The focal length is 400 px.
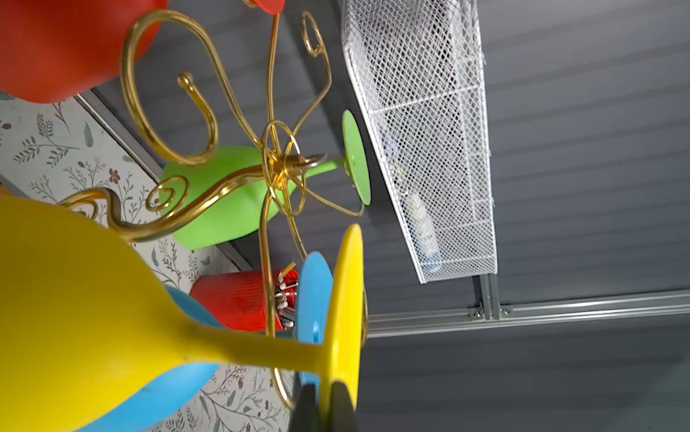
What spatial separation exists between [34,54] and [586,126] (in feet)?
1.920

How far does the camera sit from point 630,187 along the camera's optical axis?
622 millimetres

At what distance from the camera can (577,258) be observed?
78.0 centimetres

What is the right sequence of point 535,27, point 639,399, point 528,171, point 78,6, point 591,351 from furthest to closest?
1. point 591,351
2. point 639,399
3. point 528,171
4. point 535,27
5. point 78,6

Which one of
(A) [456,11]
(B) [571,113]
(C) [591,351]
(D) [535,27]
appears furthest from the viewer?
(C) [591,351]

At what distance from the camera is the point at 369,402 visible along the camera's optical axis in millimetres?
952

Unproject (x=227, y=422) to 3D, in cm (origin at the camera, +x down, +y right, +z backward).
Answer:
(31.4, -19.6, -68.8)

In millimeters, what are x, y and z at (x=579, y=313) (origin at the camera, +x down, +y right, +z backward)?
(184, 484, -893)

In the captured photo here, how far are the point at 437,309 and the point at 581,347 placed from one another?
11.27 inches

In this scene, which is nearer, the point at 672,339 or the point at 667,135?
the point at 667,135

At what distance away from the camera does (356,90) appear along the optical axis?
1.128ft

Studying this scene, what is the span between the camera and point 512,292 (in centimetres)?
89.8

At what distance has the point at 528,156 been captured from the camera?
0.583 metres

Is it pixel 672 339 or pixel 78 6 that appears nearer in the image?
pixel 78 6

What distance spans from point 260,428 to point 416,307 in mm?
417

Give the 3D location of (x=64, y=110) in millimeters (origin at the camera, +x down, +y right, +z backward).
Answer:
(-117, -333, -449)

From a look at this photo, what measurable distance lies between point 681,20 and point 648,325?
0.637m

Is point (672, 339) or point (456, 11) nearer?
point (456, 11)

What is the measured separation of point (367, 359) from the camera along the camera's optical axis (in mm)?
1006

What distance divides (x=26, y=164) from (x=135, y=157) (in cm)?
17.0

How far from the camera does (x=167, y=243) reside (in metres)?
0.595

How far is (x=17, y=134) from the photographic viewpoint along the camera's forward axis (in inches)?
15.48

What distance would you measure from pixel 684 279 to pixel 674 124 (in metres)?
0.430
